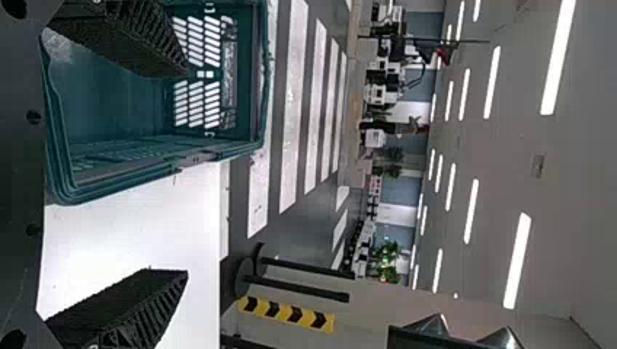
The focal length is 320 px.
<question>Is the spot at (95, 217) set back farther from the camera than the spot at (559, 278)? (Y/N)</question>
<answer>N</answer>
<question>Looking at this photo, is the spot at (499, 247) farther from the camera than the spot at (419, 102)? (Y/N)</question>
<answer>N</answer>
<question>how far between the spot at (95, 217) and the spot at (419, 102)
Answer in m. A rough figure will do. Leave out the unit.</question>
<answer>13.7</answer>
<question>What is the depth value of the spot at (69, 181)? Answer in m. A rough figure will do. Leave out the unit.</question>
<answer>0.2</answer>
